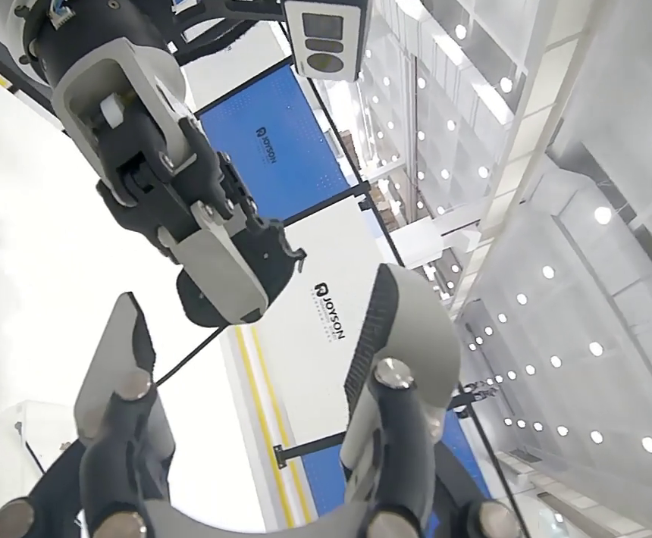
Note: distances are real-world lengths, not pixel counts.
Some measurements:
Distance between point (375, 91) and point (498, 195) please
6.2 feet
Estimate the distance from the camera to point (362, 243).
5.0 feet
I'd like to know how much farther point (618, 4) is than point (345, 259) from where the camera is.
3.0 feet
Which is the far one, point (375, 91) or point (498, 195)?
point (375, 91)
Who's farther from the camera here, point (251, 396) or point (425, 114)?
point (425, 114)
Report the point-to-point distance between point (425, 114) and point (345, 259).
11.4 feet
